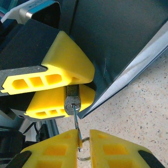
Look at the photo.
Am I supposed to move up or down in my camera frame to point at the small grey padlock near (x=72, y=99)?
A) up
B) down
A)
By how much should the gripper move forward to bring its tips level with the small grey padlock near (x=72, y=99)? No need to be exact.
2 centimetres.
